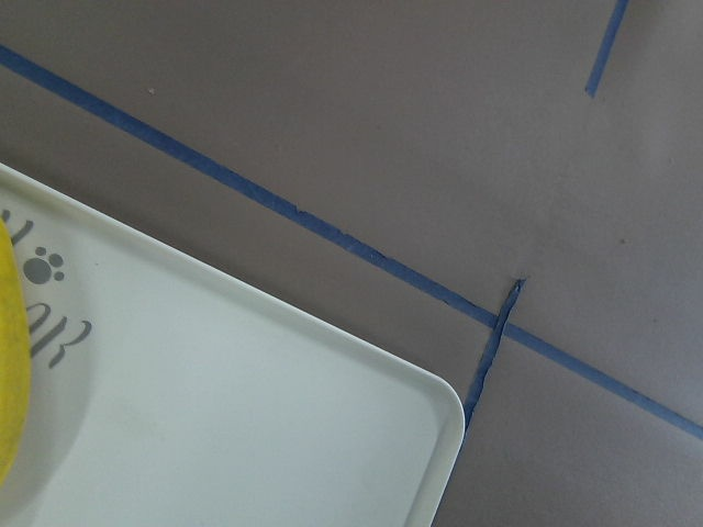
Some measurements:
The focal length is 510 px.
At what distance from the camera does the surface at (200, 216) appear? Roughly 301 millimeters from the viewpoint.
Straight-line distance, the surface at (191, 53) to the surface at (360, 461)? About 271 millimeters apart.
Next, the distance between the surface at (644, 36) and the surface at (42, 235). Around 483 millimeters, point to point.
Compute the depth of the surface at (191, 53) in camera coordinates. I'd estimate 307 millimeters.
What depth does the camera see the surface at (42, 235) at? The surface at (42, 235) sits about 272 millimeters away.
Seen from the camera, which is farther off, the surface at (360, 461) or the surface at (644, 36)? Probably the surface at (644, 36).
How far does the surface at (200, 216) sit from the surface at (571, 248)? Somewhere around 274 millimeters.
